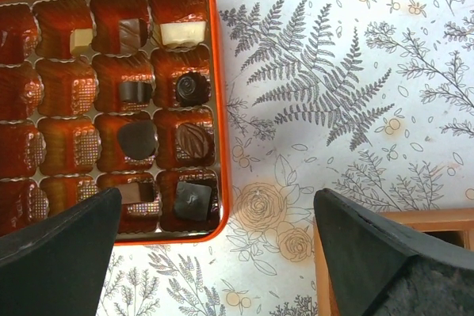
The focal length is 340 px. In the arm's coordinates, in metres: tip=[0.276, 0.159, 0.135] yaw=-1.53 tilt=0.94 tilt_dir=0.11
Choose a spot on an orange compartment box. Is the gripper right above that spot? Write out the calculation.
Orange compartment box: at (95, 83)
Going straight down, the gripper lands at: (229, 189)
Gap right in the picture ≈ -0.100 m
Gap up in the picture ≈ 0.077 m
Picture right, in the arm's axes = (cos(yaw), sin(yaw)) = (cos(-1.53), sin(-1.53)) = (0.041, -0.999)
Picture up, in the arm's axes = (-sin(yaw), cos(yaw)) = (0.999, 0.041)
Move = gap right × picture right + gap up × picture up = -0.100 × (0.041, -0.999) + 0.077 × (0.999, 0.041) = (0.073, 0.103) m
New position = tip + move = (0.276, 0.159) + (0.073, 0.103) = (0.349, 0.262) m
Distance to move = √(0.073² + 0.103²) = 0.126 m
Lined up (within 0.02 m)? 0.126 ≥ 0.02, so no
